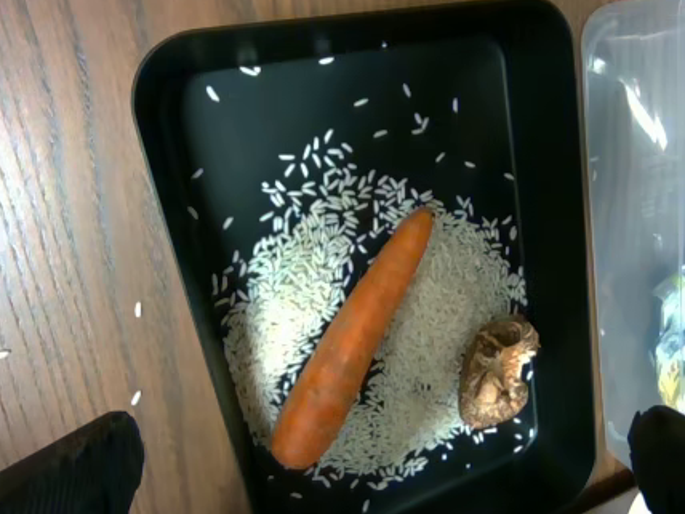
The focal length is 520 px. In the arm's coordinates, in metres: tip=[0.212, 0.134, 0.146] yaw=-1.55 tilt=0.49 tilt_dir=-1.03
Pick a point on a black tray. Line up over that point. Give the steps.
Black tray: pixel (482, 52)
Going straight down, the gripper lands at: (240, 260)
Gap right in the image ≈ 0.122 m
Gap up in the image ≈ 0.095 m
Image right, in the arm's axes = (cos(yaw), sin(yaw)) = (cos(-1.55), sin(-1.55)) = (0.021, -1.000)
Image up, in the arm's axes = (-sin(yaw), cos(yaw)) = (1.000, 0.021)
Move = gap right × image right + gap up × image up = 0.122 × (0.021, -1.000) + 0.095 × (1.000, 0.021) = (0.098, -0.120) m
New position = tip + move = (0.212, 0.134) + (0.098, -0.120) = (0.310, 0.014) m
Length of the move = √(0.098² + (-0.120)²) = 0.155 m
Lined up before the move (within 0.02 m)? 0.155 ≥ 0.02, so no
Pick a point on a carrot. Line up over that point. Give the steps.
Carrot: pixel (322, 397)
Going straight down, the gripper lands at: (240, 260)
Gap right in the image ≈ 0.029 m
Gap up in the image ≈ -0.060 m
Image right, in the arm's axes = (cos(yaw), sin(yaw)) = (cos(-1.55), sin(-1.55)) = (0.021, -1.000)
Image up, in the arm's axes = (-sin(yaw), cos(yaw)) = (1.000, 0.021)
Move = gap right × image right + gap up × image up = 0.029 × (0.021, -1.000) + (-0.060) × (1.000, 0.021) = (-0.059, -0.030) m
New position = tip + move = (0.212, 0.134) + (-0.059, -0.030) = (0.153, 0.104) m
Length of the move = √((-0.059)² + (-0.030)²) = 0.066 m
Lined up before the move (within 0.02 m)? 0.066 ≥ 0.02, so no
